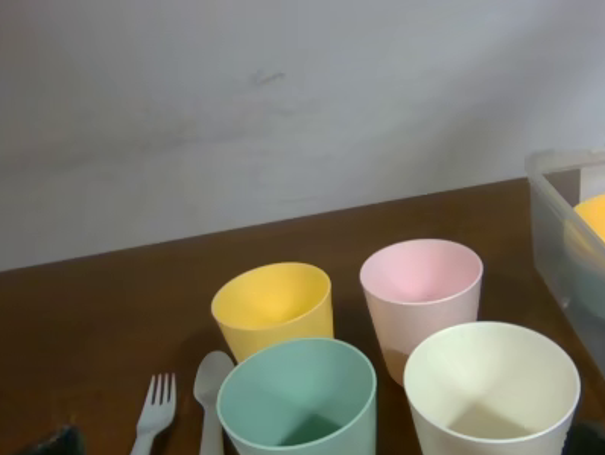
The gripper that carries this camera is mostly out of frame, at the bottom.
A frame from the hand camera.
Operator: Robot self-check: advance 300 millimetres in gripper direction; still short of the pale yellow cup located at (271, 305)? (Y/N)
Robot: N.
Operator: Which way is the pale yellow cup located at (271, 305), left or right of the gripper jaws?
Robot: Left.
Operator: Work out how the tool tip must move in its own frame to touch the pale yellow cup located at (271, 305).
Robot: Left: 43 millimetres, then down: 101 millimetres, then forward: 236 millimetres.
